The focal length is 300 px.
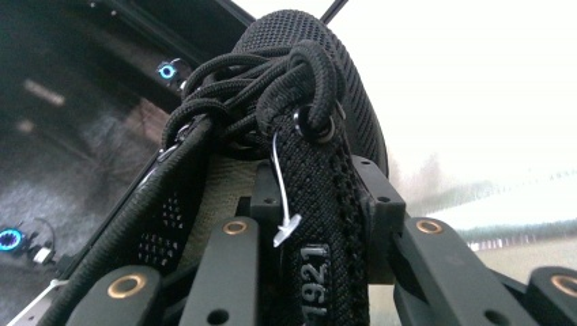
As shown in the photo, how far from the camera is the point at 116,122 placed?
1221 millimetres

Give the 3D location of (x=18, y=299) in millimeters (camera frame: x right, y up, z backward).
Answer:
(-833, -424, -912)

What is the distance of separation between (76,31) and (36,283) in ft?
3.246

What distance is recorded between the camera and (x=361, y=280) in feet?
0.248

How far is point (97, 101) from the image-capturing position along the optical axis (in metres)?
1.205

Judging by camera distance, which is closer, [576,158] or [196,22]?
[576,158]

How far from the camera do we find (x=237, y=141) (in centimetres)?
11.5

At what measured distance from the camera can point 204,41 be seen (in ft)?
4.575

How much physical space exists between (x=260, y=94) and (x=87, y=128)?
1.313 meters

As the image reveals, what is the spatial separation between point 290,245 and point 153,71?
4.873 feet

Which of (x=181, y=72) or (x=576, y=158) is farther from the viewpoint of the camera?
(x=181, y=72)

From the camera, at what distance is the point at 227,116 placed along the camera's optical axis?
111mm

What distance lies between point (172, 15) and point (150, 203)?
1498 millimetres

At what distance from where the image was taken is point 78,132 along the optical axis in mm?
1136

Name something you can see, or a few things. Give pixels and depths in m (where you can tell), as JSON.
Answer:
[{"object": "knotted laces", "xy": [245, 82]}, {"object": "eyelet", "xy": [316, 125], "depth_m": 0.081}, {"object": "small white plastic tag fastener", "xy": [283, 204], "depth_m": 0.080}]

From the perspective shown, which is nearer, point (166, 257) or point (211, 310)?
point (211, 310)

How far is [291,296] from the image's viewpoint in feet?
0.247

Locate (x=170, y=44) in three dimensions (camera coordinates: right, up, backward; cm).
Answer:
(-53.7, 54.5, -134.9)
